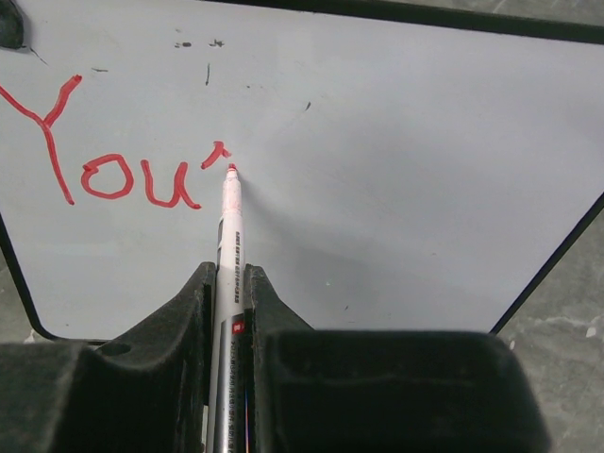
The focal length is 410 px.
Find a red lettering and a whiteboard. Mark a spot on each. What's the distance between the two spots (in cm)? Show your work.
Red lettering: at (113, 158), depth: about 17.8 cm
Whiteboard: at (429, 143), depth: about 18.0 cm
Offset across the image: about 13.9 cm
Depth offset = 18.0 - 17.8 = 0.2 cm
Total distance = sqrt(offset across the image^2 + depth offset^2) = sqrt(13.9^2 + 0.2^2) = 13.9 cm
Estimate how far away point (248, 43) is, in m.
0.150
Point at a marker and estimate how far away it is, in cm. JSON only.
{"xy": [226, 398], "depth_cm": 10.7}
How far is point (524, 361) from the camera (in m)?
0.323
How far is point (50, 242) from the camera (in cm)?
20.8
